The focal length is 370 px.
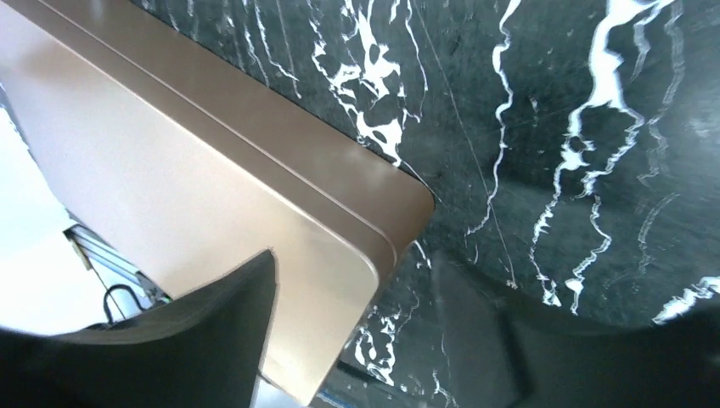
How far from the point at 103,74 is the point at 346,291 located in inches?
6.56

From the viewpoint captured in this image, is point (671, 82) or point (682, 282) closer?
point (671, 82)

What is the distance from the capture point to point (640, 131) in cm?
13.9

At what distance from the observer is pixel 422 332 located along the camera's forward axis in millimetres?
272

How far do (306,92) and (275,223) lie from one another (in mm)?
86

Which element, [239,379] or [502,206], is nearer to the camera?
[239,379]

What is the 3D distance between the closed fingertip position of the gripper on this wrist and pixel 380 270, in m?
0.014

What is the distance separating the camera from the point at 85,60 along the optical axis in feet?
0.624

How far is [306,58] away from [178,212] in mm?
116

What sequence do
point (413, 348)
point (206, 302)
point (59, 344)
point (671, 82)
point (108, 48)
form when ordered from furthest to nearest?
point (413, 348) → point (108, 48) → point (671, 82) → point (206, 302) → point (59, 344)

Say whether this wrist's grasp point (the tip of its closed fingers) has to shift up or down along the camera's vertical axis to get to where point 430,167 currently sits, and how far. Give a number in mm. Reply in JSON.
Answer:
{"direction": "up", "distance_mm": 41}

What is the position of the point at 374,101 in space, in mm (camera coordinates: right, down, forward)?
(7, -56, 193)

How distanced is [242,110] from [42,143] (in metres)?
0.200

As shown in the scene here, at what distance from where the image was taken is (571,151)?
15.5cm

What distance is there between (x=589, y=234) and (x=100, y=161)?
290 millimetres

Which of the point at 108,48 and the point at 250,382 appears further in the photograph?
the point at 108,48

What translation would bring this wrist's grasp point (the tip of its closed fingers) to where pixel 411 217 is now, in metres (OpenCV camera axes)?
(0.027, -0.014, 0.034)

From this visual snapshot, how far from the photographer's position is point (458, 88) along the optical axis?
16.7 centimetres

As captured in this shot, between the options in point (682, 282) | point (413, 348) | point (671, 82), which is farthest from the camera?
point (413, 348)

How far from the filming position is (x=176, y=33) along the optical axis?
9.49 inches

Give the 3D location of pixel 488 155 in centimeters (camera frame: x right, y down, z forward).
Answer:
(6.1, -2.5, 17.6)

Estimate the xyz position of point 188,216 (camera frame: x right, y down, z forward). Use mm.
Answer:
(-100, 5, 213)

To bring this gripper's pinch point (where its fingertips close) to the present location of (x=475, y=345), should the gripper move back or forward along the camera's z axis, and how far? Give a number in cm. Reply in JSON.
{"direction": "back", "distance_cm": 5.3}

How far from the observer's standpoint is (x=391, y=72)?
7.06 inches

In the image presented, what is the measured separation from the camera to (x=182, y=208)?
0.694 feet

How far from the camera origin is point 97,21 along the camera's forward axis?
0.702 ft

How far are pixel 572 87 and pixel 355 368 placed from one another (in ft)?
1.020
